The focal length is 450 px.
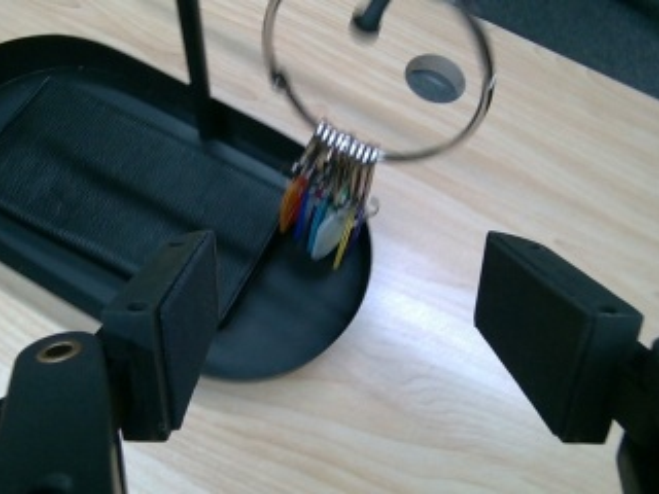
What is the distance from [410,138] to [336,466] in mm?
229

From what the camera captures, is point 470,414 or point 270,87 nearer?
point 470,414

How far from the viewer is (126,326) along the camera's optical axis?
0.070 metres

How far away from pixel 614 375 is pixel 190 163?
0.856 ft

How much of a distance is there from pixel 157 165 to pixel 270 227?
0.084 metres

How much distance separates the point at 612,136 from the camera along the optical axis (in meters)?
0.366

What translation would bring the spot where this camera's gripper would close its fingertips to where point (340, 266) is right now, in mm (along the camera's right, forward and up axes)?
(3, 173, -4)

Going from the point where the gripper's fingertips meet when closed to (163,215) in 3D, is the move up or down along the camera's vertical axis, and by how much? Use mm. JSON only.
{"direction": "up", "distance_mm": 28}

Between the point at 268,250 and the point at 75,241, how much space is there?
0.375 feet

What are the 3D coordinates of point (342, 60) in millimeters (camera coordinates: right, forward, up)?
(10, 356, 148)

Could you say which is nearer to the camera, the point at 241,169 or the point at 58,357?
the point at 58,357

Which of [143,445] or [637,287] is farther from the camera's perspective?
[637,287]

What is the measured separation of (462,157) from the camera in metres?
0.338

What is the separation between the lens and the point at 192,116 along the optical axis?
1.014 ft

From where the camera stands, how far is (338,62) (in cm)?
35.5

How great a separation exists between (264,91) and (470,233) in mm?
183

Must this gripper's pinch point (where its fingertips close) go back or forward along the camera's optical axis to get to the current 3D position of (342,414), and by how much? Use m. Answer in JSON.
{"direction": "forward", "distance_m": 0.147}

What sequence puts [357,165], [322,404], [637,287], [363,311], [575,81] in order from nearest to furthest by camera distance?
[357,165] → [322,404] → [363,311] → [637,287] → [575,81]

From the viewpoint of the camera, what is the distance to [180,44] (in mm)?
339

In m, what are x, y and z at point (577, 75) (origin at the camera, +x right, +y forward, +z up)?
(0.210, 0.386, 0.146)

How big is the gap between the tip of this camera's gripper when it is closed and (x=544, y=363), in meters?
0.047

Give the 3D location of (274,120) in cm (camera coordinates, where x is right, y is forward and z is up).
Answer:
(-4.0, 32.6, 9.3)

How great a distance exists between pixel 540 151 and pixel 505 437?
213mm

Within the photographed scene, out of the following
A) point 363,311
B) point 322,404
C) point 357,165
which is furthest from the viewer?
point 363,311

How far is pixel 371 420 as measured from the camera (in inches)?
10.26

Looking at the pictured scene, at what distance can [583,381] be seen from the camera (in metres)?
0.076

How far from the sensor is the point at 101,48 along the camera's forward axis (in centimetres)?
29.4
